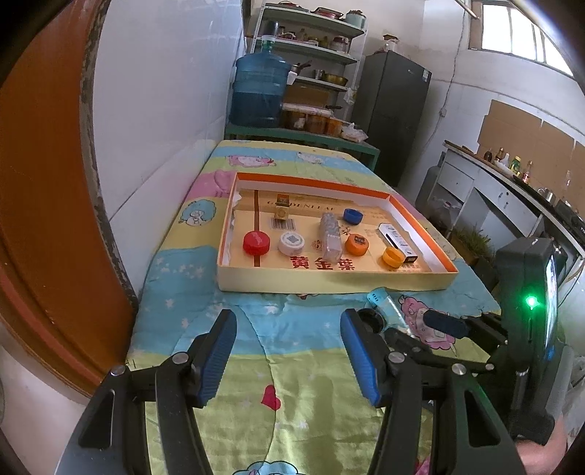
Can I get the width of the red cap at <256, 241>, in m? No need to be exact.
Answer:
0.03 m
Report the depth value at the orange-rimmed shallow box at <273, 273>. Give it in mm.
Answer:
189 mm
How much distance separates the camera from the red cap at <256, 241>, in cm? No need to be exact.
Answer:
24 cm
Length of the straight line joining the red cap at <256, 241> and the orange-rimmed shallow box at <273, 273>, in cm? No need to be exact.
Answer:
6 cm
